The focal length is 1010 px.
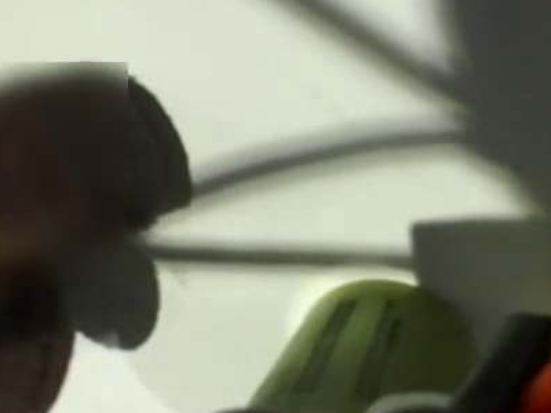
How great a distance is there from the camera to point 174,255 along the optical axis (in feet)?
0.684

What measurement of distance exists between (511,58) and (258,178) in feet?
0.177

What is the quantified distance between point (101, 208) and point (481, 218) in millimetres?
67

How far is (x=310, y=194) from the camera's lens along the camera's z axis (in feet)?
0.627

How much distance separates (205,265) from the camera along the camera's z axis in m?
0.207

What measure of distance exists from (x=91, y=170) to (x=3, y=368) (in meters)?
0.037

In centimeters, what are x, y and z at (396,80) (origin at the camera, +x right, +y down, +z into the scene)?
(2.1, -2.2, 17.4)

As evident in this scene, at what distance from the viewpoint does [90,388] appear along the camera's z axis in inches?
9.26

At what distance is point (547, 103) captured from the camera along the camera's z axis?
167mm

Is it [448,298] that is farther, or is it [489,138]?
[448,298]

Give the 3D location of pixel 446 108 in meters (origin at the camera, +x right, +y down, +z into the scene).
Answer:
(0.030, -0.017, 0.174)

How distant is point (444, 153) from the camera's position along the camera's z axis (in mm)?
178

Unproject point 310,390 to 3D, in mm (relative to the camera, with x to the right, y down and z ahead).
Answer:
(6, 30, 168)

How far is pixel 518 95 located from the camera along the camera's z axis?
0.168 meters

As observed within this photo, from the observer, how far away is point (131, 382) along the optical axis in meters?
0.230

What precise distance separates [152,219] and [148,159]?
0.014 meters

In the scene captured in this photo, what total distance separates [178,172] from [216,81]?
0.022 meters

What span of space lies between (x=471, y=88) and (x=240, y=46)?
0.134 feet

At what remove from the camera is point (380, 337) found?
0.588ft
